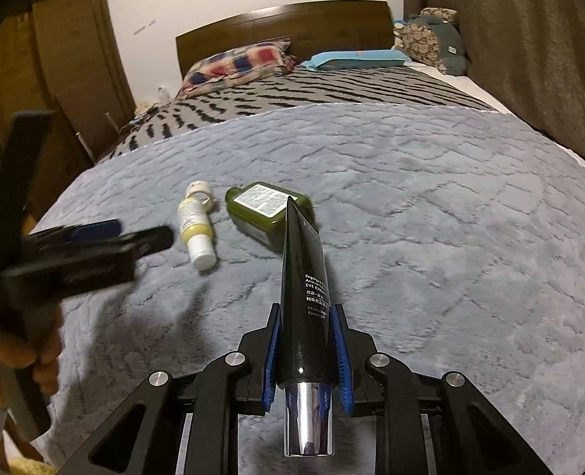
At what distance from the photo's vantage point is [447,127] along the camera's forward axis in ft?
1.224

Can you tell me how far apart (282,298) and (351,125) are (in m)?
0.382

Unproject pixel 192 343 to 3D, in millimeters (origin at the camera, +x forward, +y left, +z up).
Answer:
(159, 72, -74)

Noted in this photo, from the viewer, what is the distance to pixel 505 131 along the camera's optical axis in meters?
0.353

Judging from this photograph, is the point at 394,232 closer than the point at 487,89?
Yes

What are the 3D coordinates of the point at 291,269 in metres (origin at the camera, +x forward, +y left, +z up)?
(0.115, 0.001, -0.015)

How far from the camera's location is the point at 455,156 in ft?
0.962

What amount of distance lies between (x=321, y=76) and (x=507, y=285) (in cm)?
109.6

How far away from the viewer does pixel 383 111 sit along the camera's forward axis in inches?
17.88

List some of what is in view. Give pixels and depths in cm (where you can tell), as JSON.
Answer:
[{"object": "white bottle", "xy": [195, 226], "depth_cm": 22.1}, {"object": "black eye cream tube", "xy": [305, 301], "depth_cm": 10.2}, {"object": "wooden wardrobe", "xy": [58, 63]}]

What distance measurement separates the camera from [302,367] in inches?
3.16

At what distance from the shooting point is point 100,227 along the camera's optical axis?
18.3 centimetres

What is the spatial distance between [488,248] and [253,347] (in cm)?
20.7

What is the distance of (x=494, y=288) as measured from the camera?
0.144m

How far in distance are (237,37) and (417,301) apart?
5.932 feet

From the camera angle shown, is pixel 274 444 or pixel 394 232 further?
pixel 394 232

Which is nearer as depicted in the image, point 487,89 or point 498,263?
point 498,263

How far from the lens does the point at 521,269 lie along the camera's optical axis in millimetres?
148
